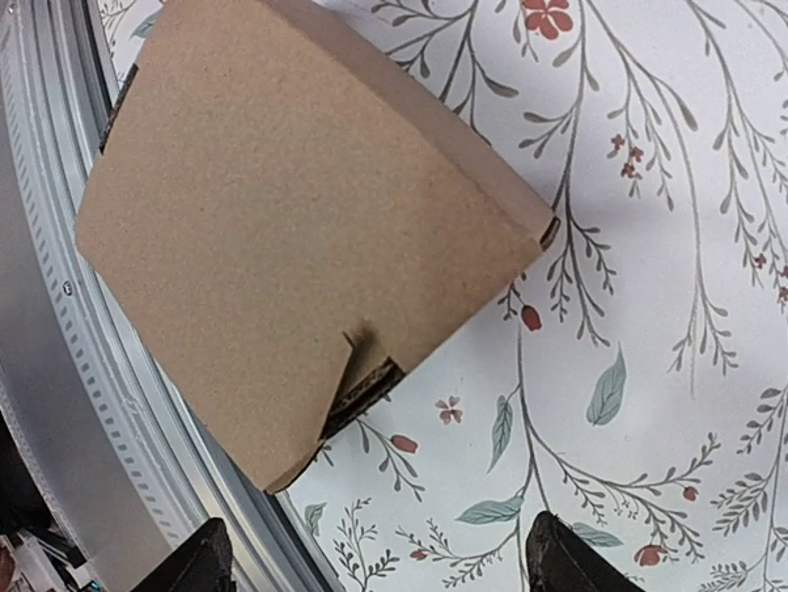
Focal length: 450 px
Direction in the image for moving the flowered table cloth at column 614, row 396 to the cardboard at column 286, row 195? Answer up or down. up
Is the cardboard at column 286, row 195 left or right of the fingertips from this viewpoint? left
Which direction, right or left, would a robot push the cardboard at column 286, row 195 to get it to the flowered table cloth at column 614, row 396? right
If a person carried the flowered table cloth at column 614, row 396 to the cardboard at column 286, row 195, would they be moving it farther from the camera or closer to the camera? closer
